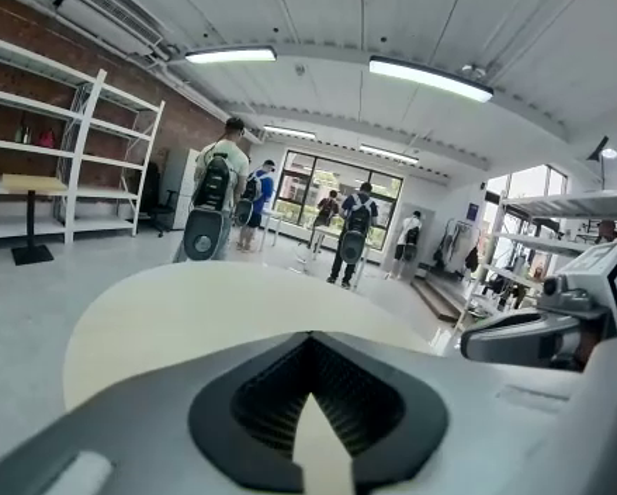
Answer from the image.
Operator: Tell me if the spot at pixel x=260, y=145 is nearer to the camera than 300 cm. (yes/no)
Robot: No
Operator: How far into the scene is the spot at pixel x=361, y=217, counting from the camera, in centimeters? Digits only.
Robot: 285.8
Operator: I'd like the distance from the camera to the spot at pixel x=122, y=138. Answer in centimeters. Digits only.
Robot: 221.8
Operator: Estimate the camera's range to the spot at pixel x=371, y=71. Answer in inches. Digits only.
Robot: 61.3
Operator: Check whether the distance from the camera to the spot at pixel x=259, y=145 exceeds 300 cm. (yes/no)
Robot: Yes
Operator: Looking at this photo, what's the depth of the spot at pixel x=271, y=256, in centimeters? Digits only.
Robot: 371.1
